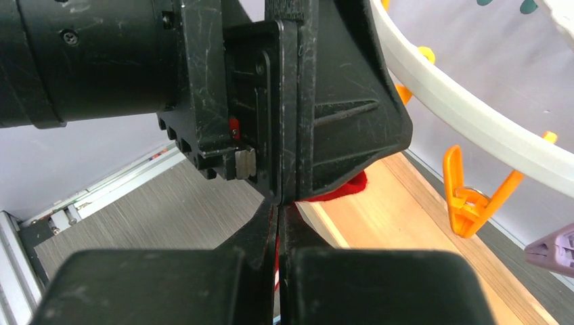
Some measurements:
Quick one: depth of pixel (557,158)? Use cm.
10.8 cm

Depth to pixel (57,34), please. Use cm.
6.7 cm

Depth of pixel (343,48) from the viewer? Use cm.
9.7 cm

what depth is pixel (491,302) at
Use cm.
51.8 cm

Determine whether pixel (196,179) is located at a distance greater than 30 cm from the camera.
yes

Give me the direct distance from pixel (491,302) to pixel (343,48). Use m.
0.617 m

